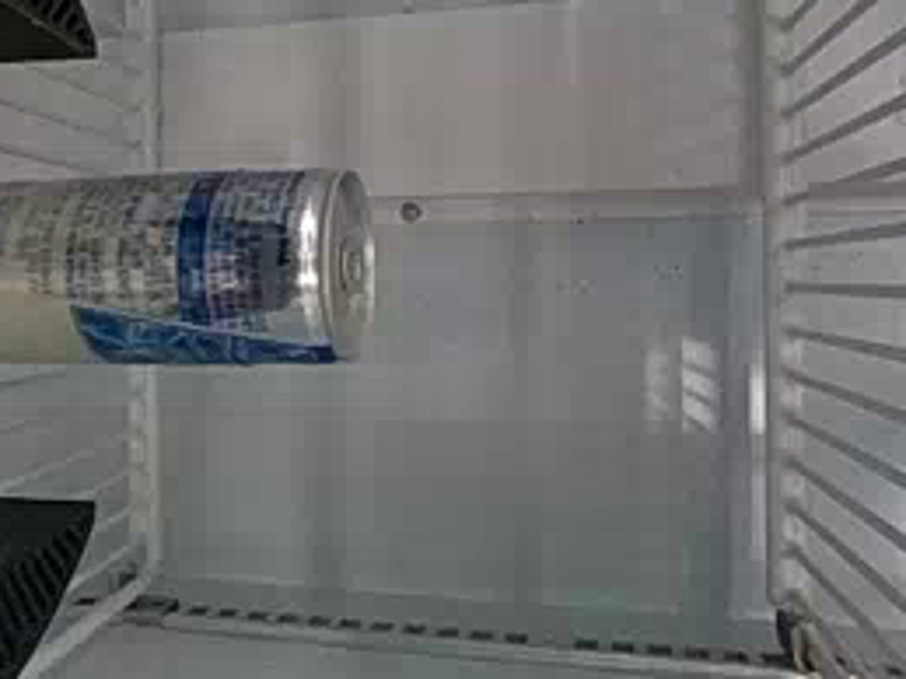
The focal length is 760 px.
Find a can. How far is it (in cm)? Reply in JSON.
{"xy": [194, 267], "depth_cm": 18.4}
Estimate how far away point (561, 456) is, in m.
0.347
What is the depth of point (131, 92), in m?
0.365
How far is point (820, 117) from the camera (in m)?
0.302
